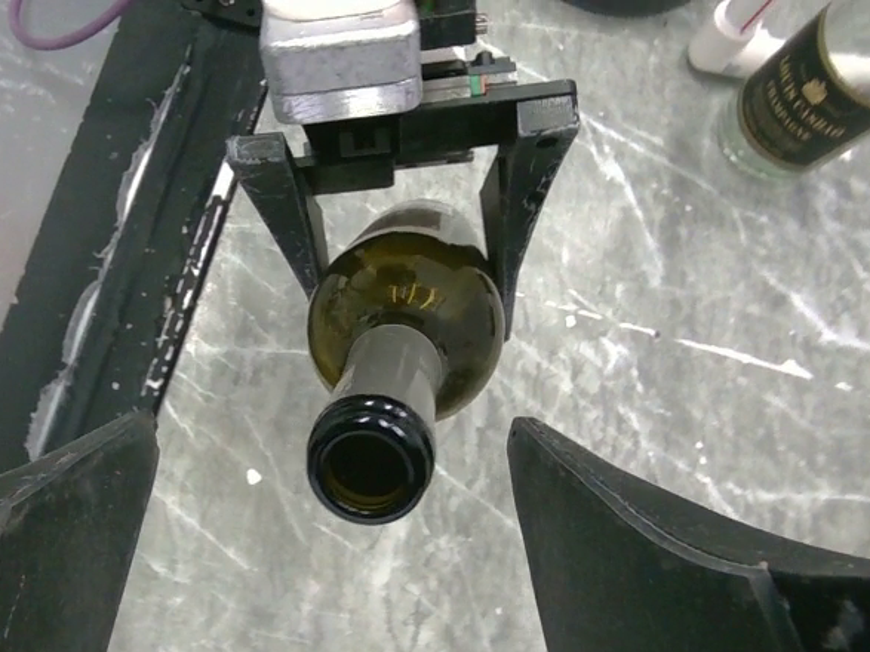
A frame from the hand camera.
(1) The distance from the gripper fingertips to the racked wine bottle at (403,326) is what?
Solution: About 5.6 centimetres.
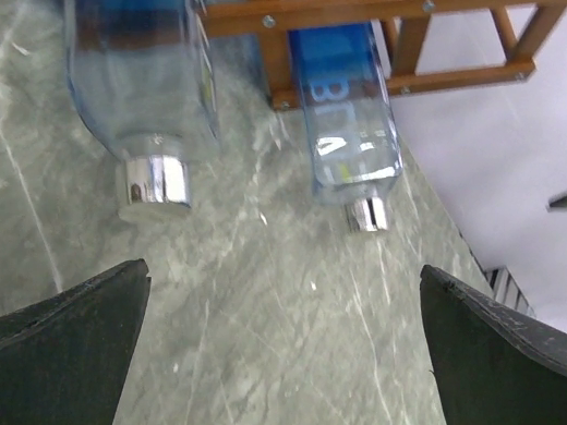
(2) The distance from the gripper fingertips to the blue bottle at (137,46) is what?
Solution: About 12.9 centimetres.
